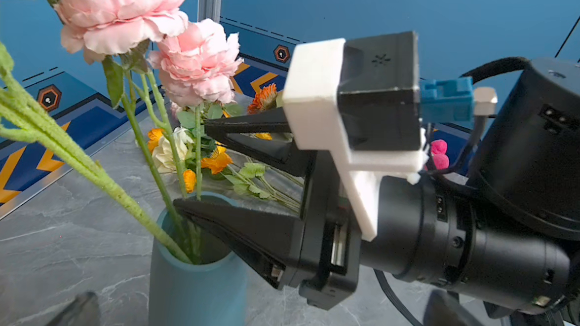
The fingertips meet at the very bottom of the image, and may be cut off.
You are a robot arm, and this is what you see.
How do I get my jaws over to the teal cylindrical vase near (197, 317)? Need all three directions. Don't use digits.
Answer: five centimetres left, then fifteen centimetres down, then ten centimetres forward
